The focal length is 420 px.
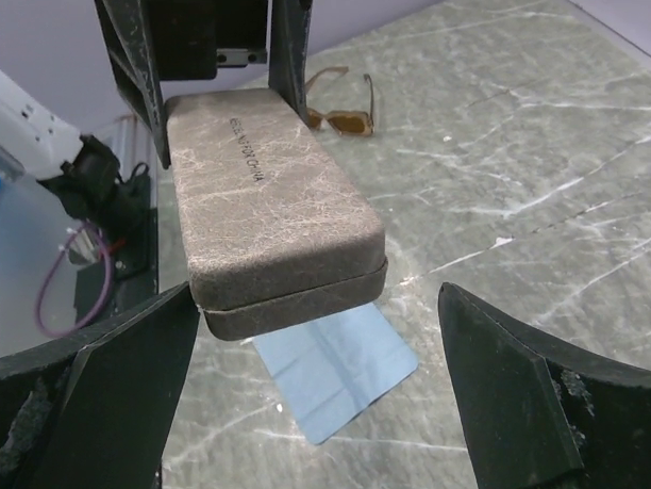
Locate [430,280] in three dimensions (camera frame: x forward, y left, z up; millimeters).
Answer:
(456, -114, -39)

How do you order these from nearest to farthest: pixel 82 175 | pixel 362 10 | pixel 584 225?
pixel 584 225
pixel 82 175
pixel 362 10

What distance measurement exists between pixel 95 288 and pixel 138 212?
0.12m

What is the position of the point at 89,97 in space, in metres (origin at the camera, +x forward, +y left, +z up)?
(0.773, 0.436, 0.272)

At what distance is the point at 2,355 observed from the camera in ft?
1.85

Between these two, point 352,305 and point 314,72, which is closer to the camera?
point 352,305

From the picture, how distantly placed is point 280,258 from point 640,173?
0.50 metres

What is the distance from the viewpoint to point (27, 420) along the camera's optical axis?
68 millimetres

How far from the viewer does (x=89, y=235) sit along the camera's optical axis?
64.1 centimetres

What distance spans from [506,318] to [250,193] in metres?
0.09

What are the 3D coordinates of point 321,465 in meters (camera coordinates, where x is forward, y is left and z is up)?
(0.385, 0.003, -0.203)

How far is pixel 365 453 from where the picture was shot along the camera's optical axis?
1.248 feet

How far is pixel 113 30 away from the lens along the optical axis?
0.711ft

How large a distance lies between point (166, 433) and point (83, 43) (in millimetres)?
786

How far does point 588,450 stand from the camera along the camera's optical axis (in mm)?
62

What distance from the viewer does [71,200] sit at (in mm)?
534

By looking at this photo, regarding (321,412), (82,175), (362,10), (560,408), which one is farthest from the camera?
(362,10)

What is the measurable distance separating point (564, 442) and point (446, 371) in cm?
35.2

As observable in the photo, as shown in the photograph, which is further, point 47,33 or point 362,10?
point 362,10

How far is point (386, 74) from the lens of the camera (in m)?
0.68

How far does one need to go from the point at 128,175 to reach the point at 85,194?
192 mm

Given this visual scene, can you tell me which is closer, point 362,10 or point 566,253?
point 566,253

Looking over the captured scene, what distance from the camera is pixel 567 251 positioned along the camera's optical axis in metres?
0.43
